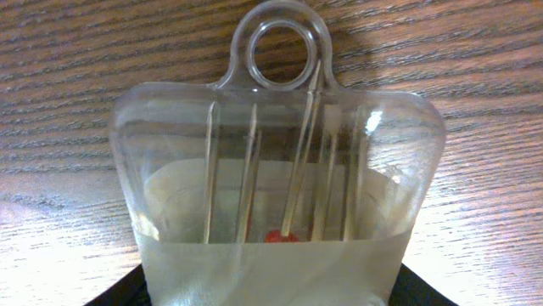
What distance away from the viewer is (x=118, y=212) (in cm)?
9.7

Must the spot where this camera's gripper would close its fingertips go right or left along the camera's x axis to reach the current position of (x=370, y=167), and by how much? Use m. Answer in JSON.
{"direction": "right", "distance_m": 0.033}

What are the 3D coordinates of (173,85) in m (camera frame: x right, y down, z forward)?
(-0.029, -0.020, 0.082)

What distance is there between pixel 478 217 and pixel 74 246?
0.475 feet

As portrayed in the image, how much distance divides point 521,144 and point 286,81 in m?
0.08

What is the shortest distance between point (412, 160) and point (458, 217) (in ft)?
0.09

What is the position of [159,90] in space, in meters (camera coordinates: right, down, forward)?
(-0.033, -0.019, 0.083)

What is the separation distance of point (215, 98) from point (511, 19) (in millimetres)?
84

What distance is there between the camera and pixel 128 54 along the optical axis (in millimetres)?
80

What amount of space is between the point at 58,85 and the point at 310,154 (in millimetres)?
81

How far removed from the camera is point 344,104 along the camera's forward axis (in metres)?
0.08

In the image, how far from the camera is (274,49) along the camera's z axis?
79 mm

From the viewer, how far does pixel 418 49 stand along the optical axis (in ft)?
0.25

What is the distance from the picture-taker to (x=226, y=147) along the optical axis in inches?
3.42

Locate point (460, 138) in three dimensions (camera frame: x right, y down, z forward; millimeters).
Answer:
(59, -4, 85)

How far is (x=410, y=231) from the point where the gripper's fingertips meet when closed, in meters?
0.05

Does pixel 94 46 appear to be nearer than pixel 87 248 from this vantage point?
Yes

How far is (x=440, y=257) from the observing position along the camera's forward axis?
3.87 inches

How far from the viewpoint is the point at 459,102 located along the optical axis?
8.1 centimetres

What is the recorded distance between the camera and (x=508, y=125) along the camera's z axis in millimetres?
83

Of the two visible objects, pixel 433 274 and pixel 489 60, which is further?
pixel 433 274

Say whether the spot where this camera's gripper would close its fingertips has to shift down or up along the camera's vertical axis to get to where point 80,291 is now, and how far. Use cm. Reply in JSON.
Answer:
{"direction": "down", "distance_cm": 2.1}

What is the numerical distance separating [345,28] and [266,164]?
46 mm

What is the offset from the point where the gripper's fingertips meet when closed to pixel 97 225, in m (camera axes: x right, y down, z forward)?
(-0.062, -0.008, 0.004)
